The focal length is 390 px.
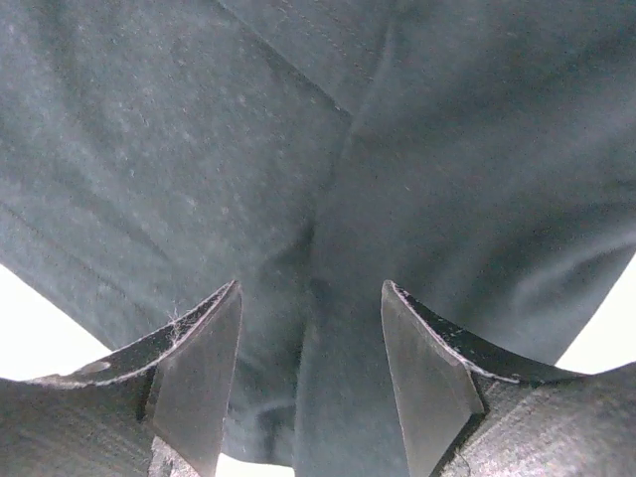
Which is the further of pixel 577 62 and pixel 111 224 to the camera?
pixel 111 224

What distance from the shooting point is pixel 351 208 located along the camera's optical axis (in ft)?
0.519

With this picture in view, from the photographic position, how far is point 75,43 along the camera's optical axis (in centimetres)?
13.9

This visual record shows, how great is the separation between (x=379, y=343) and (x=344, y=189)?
74mm

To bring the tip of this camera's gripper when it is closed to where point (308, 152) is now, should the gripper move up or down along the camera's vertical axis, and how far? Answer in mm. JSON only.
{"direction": "up", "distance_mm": 54}

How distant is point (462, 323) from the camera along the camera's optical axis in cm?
16.7

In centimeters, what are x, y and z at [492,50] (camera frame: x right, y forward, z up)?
(6.2, 13.6, 6.7)

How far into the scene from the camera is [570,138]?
146 mm

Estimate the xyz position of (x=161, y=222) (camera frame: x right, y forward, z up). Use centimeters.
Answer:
(-6.5, 16.3, 0.7)

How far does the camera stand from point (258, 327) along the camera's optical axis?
0.590 feet

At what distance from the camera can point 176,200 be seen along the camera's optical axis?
0.159m

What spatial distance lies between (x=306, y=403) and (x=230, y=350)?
3.20 inches

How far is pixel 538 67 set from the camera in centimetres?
13.7

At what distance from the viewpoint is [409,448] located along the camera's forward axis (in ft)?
0.349

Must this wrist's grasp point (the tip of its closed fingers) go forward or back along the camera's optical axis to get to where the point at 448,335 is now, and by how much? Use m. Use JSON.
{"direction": "back", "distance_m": 0.056}

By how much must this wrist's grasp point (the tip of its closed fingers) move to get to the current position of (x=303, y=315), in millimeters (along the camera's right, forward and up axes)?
(-4, 28, -14)

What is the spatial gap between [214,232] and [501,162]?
0.119 m

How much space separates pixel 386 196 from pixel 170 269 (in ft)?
0.322

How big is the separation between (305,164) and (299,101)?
0.077ft

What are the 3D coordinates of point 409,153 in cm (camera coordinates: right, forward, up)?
(3.6, 15.0, 3.3)

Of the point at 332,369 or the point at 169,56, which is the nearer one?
the point at 169,56

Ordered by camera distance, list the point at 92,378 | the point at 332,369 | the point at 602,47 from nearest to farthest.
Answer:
the point at 92,378 < the point at 602,47 < the point at 332,369

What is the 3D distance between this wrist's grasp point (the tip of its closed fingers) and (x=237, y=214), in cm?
4.5

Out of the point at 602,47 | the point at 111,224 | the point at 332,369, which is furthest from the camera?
the point at 332,369

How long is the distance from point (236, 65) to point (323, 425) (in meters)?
0.166

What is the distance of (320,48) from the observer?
0.452 feet

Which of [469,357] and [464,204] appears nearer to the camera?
[469,357]
